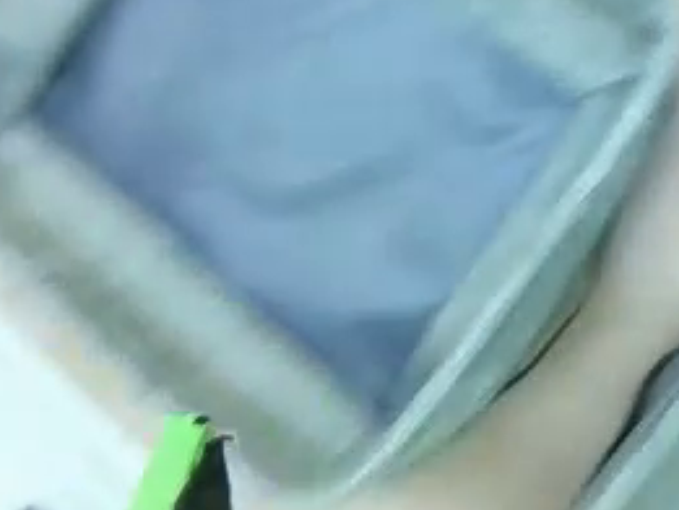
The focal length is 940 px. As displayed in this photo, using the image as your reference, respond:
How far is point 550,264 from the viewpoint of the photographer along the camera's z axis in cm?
29.8

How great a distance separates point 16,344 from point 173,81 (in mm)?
278

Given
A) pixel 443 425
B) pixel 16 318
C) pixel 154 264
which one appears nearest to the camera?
pixel 443 425

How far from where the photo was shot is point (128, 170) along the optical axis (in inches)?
17.09

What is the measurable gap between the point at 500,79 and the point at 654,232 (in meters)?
0.090

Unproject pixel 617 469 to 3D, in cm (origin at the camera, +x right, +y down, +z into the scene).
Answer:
(8.8, 7.0, 28.8)

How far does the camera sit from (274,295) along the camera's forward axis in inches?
16.03

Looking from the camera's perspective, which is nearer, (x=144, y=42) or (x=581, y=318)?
(x=581, y=318)

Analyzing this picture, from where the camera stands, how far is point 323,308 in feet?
1.316

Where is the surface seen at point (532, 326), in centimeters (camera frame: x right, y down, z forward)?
(6.6, 2.5, 31.9)

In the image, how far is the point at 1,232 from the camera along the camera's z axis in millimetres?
360

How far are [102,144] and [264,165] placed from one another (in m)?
0.086

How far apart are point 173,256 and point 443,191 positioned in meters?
0.122

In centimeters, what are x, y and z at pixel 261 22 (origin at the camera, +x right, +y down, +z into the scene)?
(-3.7, -10.4, 41.6)

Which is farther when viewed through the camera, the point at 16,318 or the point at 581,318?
the point at 16,318

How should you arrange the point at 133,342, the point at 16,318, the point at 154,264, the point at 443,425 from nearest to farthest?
the point at 443,425 < the point at 133,342 < the point at 154,264 < the point at 16,318

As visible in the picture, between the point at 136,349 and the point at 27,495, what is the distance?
0.338m

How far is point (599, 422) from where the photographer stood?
374 millimetres

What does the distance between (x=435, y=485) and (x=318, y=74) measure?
185 millimetres

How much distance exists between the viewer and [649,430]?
0.285m

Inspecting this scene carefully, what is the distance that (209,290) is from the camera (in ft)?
1.327

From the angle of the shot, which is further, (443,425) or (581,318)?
(581,318)

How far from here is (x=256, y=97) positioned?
16.38 inches
